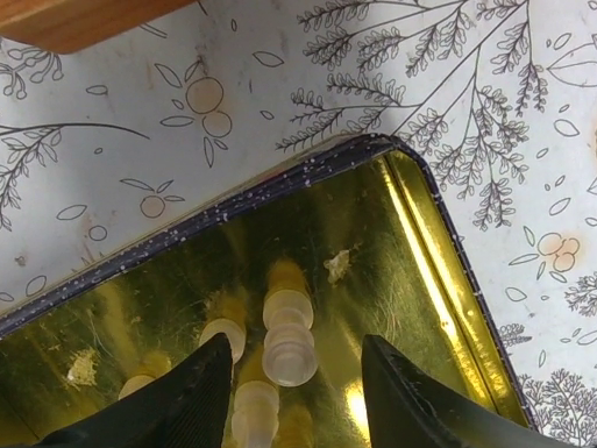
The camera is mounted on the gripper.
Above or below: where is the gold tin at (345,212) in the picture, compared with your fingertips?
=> above
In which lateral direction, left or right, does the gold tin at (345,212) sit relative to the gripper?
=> right
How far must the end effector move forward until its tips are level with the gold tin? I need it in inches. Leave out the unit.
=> 2.0
